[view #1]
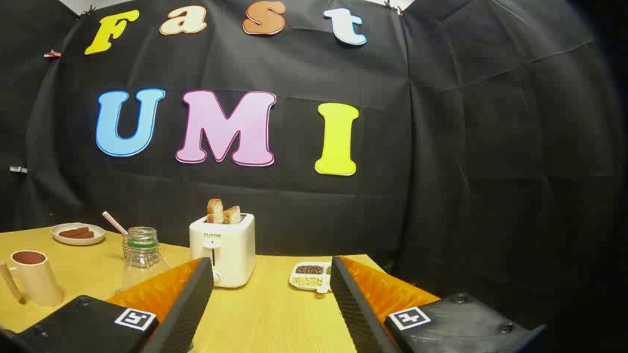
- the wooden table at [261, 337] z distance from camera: 29.5 cm
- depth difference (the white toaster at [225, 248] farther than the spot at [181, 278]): 33.2 cm
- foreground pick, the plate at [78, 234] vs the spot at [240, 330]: The spot at [240, 330]
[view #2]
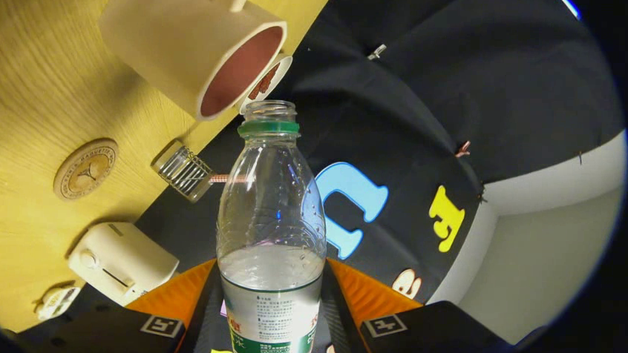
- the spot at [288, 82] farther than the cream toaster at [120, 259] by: 59.2 cm
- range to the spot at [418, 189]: 105.5 cm
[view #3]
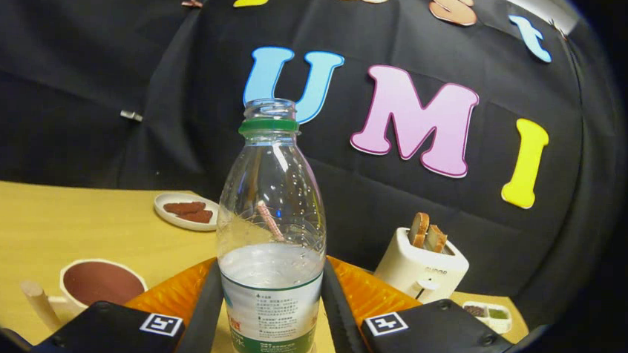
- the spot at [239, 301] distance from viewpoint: 10.7 cm
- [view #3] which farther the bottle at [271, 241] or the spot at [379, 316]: The bottle at [271, 241]
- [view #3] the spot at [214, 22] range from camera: 85.9 cm
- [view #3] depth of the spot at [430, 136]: 61.4 cm
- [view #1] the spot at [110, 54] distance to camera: 70.9 cm
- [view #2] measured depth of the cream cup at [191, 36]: 5.4 cm
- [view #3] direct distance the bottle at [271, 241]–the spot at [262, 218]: 1.3 cm
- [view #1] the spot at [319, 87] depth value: 87.8 cm
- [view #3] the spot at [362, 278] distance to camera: 11.9 cm
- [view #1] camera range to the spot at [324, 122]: 87.1 cm
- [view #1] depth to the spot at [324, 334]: 31.5 cm
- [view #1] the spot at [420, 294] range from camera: 9.8 cm
